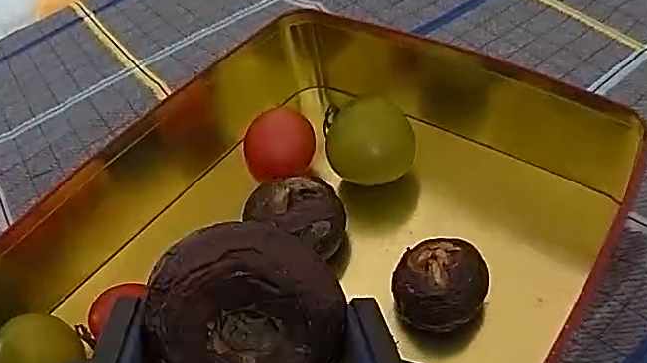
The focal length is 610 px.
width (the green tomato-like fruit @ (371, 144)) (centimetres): 3.6
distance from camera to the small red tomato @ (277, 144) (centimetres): 25.2
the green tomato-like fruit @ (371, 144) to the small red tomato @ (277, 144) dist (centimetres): 3.9
